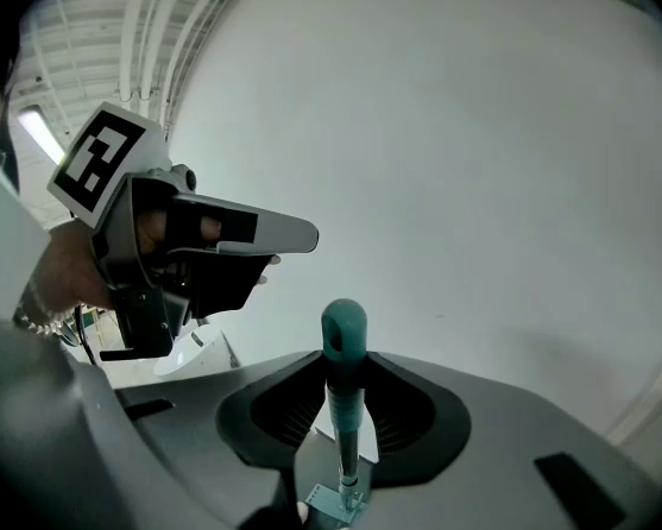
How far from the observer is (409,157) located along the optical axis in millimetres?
200

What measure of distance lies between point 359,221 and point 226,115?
639 mm

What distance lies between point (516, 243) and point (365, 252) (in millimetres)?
211

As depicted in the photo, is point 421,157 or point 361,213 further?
point 361,213

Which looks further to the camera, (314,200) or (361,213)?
(314,200)

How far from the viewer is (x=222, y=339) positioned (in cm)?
141.3

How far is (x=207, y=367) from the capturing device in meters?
1.257

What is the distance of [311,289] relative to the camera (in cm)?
39.5

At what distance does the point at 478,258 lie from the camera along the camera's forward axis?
17.9 cm

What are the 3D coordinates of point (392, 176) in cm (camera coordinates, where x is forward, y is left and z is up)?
(22.2, -8.4, 12.2)

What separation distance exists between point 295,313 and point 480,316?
406 millimetres

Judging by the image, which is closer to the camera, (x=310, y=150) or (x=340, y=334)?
(x=340, y=334)

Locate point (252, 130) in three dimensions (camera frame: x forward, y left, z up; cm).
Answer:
(39.2, 21.6, 35.3)

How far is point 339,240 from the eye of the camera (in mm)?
313

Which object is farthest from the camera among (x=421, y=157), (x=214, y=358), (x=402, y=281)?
(x=214, y=358)

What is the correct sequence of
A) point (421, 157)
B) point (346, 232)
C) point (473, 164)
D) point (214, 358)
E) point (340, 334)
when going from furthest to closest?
point (214, 358)
point (346, 232)
point (421, 157)
point (473, 164)
point (340, 334)

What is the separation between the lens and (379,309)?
0.973ft

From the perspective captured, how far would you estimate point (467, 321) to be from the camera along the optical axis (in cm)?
20.6

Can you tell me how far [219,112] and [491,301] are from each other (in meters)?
0.960

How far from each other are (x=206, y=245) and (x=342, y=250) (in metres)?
0.232

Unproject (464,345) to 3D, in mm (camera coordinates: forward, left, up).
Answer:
(216, -197, -124)

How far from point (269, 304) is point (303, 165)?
414 millimetres

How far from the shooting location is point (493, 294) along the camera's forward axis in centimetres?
17.6
